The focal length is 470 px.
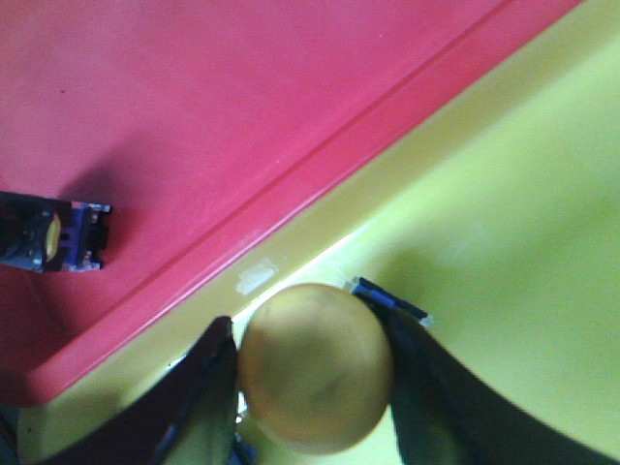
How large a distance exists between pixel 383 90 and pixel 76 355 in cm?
16.2

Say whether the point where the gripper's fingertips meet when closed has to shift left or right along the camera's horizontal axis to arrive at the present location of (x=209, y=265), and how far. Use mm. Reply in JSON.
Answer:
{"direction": "left", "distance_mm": 39}

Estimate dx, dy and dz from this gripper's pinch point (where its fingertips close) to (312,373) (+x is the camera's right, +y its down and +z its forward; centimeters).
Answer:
(-0.1, 0.3, -0.9)

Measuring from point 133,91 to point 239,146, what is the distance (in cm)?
6.3

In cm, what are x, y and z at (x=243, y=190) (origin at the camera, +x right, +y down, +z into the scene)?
(-3.0, -1.4, 20.7)

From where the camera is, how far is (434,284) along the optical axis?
0.603 feet

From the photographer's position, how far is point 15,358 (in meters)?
0.199

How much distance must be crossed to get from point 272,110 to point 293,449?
0.140 meters

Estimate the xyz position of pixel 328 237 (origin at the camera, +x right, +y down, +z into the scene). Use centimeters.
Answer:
(0.7, 0.6, 19.5)

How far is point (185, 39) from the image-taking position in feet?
0.727

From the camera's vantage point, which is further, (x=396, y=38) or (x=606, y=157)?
(x=396, y=38)

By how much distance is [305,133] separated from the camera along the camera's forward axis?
0.660 feet

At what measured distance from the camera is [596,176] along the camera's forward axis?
0.171m

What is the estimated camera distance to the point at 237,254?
17.4cm

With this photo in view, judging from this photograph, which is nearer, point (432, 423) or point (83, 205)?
point (432, 423)

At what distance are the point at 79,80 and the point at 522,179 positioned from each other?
0.209m

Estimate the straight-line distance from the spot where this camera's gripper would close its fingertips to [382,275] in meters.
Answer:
0.078

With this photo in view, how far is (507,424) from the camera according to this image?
6.8cm

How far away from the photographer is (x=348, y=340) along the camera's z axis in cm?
10.8

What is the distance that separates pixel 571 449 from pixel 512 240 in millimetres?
125

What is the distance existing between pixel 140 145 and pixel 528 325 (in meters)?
0.182

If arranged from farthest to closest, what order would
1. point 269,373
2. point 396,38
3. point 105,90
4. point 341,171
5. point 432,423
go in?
point 105,90 > point 396,38 > point 341,171 > point 269,373 > point 432,423

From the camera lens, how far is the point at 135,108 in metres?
0.227

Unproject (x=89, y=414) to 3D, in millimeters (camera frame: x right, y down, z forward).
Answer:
(-96, 82, 205)

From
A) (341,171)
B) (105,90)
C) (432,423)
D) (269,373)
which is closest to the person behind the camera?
(432,423)

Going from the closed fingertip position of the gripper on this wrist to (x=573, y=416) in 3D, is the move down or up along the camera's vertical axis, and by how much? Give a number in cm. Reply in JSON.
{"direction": "down", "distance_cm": 3.6}

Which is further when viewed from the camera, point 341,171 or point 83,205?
point 83,205
